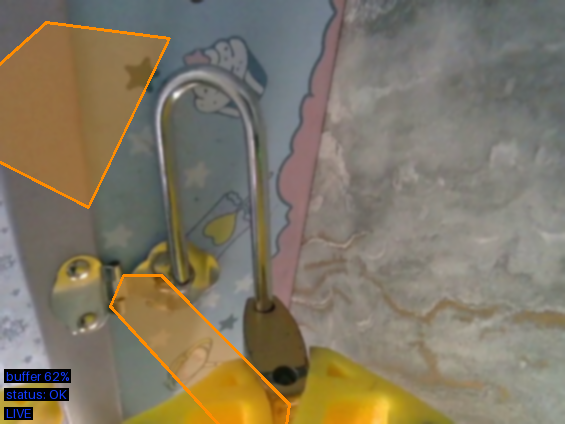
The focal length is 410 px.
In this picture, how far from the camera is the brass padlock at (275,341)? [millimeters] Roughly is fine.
87 mm

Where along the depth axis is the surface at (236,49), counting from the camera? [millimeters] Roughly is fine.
86 mm

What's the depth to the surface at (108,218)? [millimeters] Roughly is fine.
88 mm

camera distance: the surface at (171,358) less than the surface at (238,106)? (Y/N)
N

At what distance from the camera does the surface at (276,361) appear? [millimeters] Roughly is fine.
83 mm

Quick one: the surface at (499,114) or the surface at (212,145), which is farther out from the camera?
the surface at (212,145)

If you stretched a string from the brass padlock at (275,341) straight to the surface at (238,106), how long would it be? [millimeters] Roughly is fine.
49 mm

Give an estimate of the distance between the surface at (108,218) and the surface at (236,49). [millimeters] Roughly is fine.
45 mm

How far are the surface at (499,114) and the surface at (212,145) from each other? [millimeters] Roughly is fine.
57 mm

